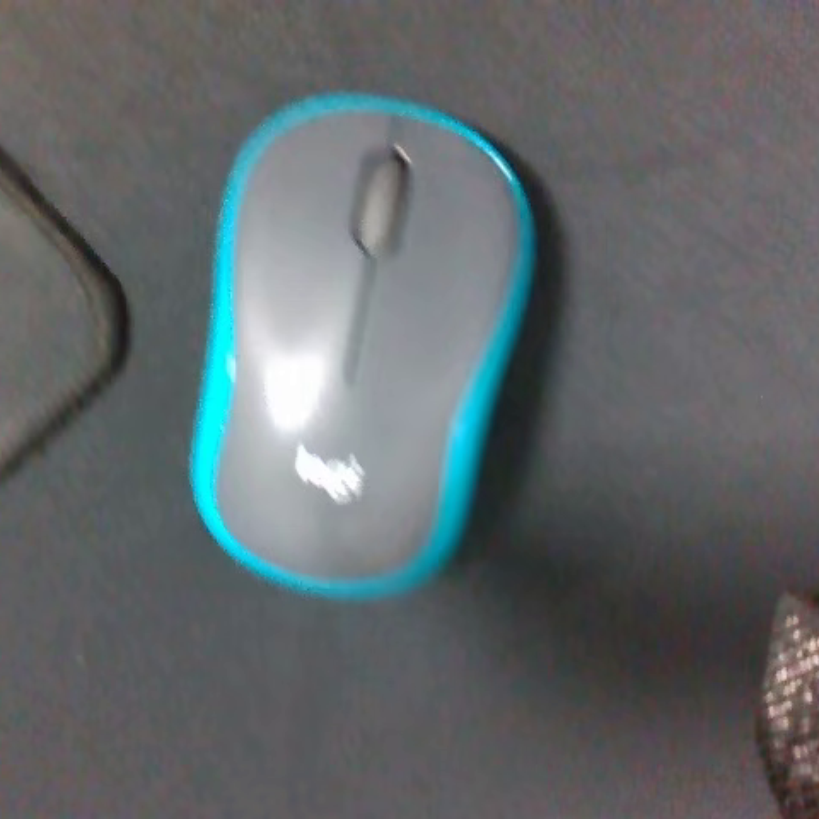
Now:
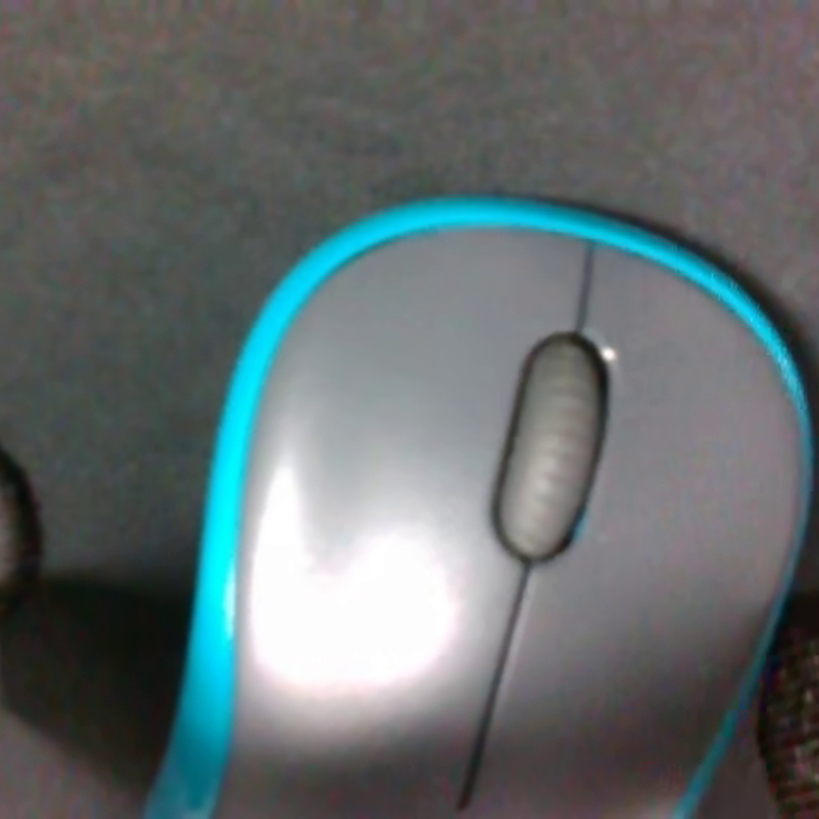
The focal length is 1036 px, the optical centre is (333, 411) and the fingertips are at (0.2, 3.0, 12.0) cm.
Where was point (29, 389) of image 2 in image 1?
[123, 233]
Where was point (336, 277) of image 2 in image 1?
[272, 147]
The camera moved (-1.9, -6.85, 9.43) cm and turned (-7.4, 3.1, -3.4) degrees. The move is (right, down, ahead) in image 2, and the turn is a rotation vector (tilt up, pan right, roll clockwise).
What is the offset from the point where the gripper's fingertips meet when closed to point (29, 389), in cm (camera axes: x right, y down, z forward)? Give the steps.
Same point in image 1: (123, 233)
Lens distortion: small
Corrected for the turn = (123, 233) rotated by (7.4, -3.1, 3.4) degrees = (72, 74)
Parallax in y = 74 − 389 = -315 px
Pixels from centre = 74 − 411 = -337 px
Depth = (focal length × move down − pixels from centre × move ahead) ÷ parallax = (1036 × (-6.85) − (-337) × 9.43) ÷ (-315) = (-7096.6 − (-3177.91)) ÷ (-315) = -3918.69 ÷ (-315) = 12.4 cm
Right of the camera = (x − centre x) × depth ÷ focal length = (29 − 333) × 12.4 ÷ 1036 = -3.6 cm
Down from the camera = (y − centre y) × depth ÷ focal length = (389 − 411) × 12.4 ÷ 1036 = -0.3 cm
From the fingertips = (right, down, depth) − fingertips = (-3.6, -0.3, 12.4) − (0.2, 3.0, 12.0) = (-3.8, -3.3, 0.4) cm
Between the fingers? no
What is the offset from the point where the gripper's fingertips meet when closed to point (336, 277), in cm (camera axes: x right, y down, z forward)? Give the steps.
Same point in image 1: (272, 147)
Lens distortion: small
Corrected for the turn = (272, 147) rotated by (7.4, -3.1, 3.4) degrees = (232, -8)
Parallax in y = -8 − 277 = -285 px
Pixels from centre = -8 − 411 = -419 px
Depth = (focal length × move down − pixels from centre × move ahead) ÷ parallax = (1036 × (-6.85) − (-419) × 9.43) ÷ (-285) = (-7096.6 − (-3951.17)) ÷ (-285) = -3145.43 ÷ (-285) = 11.0 cm
Right of the camera = (x − centre x) × depth ÷ focal length = (336 − 333) × 11.0 ÷ 1036 = 0.0 cm
Down from the camera = (y − centre y) × depth ÷ focal length = (277 − 411) × 11.0 ÷ 1036 = -1.4 cm
From the fingertips = (right, down, depth) − fingertips = (0.0, -1.4, 11.0) − (0.2, 3.0, 12.0) = (-0.2, -4.4, -1.0) cm
Between the fingers? no
